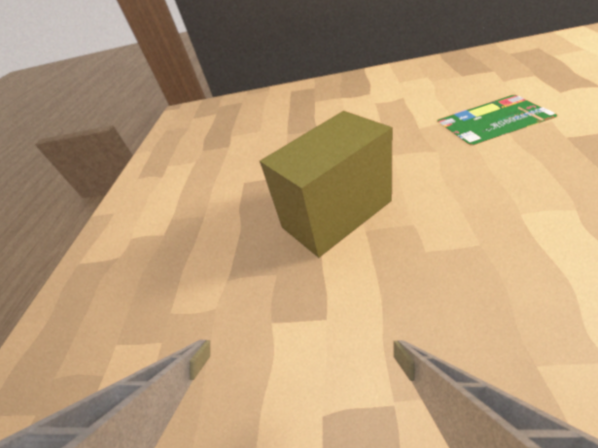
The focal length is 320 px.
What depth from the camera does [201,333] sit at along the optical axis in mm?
202

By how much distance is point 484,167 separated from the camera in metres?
0.257

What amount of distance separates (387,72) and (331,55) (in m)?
0.268

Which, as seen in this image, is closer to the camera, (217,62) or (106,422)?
(106,422)

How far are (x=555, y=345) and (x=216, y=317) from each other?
0.187 meters

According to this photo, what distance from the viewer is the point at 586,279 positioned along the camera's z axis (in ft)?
0.585

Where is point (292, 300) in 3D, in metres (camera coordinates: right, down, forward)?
(-0.004, 0.049, 0.206)

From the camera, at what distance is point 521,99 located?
313 millimetres

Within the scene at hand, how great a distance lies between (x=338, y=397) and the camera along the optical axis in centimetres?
16.1

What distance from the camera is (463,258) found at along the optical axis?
203 millimetres

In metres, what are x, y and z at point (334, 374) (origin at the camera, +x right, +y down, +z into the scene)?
(0.019, 0.080, 0.169)

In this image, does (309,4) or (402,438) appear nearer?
(402,438)

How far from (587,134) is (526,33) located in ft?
1.615

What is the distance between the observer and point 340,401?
160mm

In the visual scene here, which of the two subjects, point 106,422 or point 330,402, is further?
point 330,402

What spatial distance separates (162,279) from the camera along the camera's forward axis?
24.1 centimetres

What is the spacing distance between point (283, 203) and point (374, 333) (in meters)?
0.101
